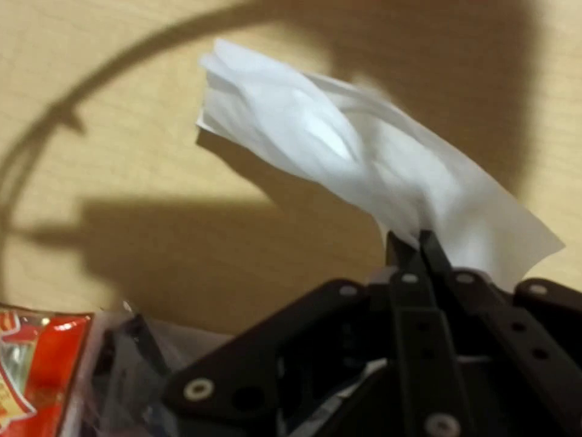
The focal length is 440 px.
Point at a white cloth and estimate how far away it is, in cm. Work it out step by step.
Location: (325, 131)
Opposite edges: (352, 204), (404, 113)
Apparent size = √((404 − 352)² + (204 − 113)²) = 105 px
Physical size ≈ 4.4 cm
Depth = focal length × physical size / apparent size = 440 × 4.4 / 105 = 18.4 cm
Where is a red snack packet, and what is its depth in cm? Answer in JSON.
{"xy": [13, 346], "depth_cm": 23.5}
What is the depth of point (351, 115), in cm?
17.9
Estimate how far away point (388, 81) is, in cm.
23.9
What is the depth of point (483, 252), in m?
0.171
